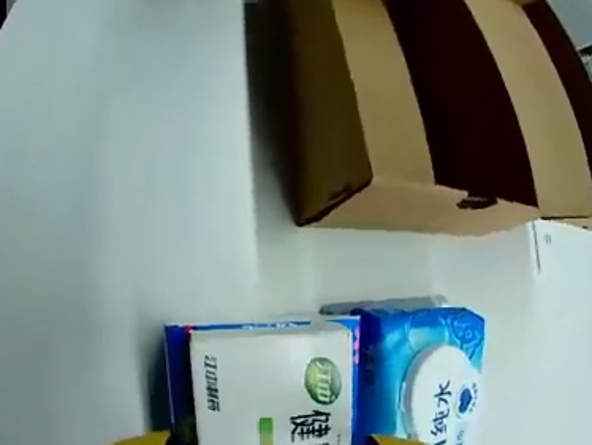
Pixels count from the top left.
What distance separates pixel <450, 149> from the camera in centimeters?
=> 28.5
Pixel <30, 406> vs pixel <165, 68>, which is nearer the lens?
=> pixel <30, 406>
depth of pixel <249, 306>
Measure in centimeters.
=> 20.2
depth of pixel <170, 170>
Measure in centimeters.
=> 20.4
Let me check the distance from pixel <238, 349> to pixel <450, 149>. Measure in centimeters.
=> 26.6
